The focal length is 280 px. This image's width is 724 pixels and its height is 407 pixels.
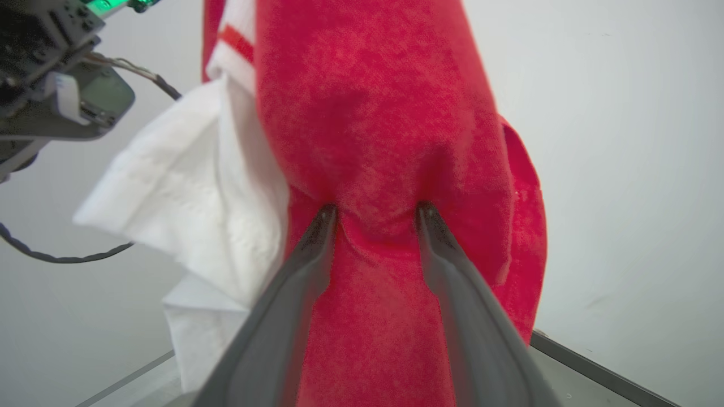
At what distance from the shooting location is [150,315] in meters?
0.578

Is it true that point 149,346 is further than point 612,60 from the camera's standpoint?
Yes

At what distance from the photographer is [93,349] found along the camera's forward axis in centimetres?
55.1

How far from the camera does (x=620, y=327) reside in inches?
16.48

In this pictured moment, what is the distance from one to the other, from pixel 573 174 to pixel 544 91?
0.132m

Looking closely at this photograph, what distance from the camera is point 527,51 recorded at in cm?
41.1

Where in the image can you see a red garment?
(373, 113)

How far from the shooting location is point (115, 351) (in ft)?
1.869

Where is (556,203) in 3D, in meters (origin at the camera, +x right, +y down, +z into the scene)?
(0.315, 0.005, 0.452)

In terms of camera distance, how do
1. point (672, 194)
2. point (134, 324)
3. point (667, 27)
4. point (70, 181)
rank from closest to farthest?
1. point (667, 27)
2. point (672, 194)
3. point (70, 181)
4. point (134, 324)

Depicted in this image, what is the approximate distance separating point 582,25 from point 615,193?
0.762 ft

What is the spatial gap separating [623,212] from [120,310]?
922 mm

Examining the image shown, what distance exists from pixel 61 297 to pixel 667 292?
103.5 cm

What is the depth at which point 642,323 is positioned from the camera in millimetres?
398

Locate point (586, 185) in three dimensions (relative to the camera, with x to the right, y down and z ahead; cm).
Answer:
(33.4, -2.2, 41.2)

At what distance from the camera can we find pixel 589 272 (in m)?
0.440

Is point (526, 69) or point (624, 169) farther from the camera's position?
point (526, 69)

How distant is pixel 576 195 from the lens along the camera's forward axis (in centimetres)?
42.7
